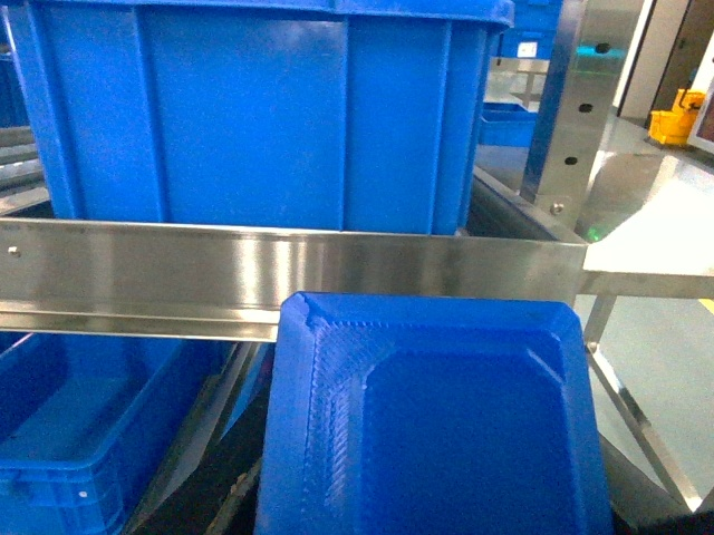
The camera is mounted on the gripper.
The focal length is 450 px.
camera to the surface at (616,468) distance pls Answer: Roughly 6.5 centimetres.
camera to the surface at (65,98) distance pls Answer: Roughly 30.4 centimetres.
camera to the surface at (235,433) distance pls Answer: Roughly 7.0 centimetres.
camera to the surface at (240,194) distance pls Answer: Roughly 33.0 centimetres.
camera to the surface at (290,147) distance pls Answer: Roughly 31.4 centimetres.
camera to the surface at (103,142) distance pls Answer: Roughly 31.6 centimetres.
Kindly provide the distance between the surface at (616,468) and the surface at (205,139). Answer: Roughly 31.5 centimetres.
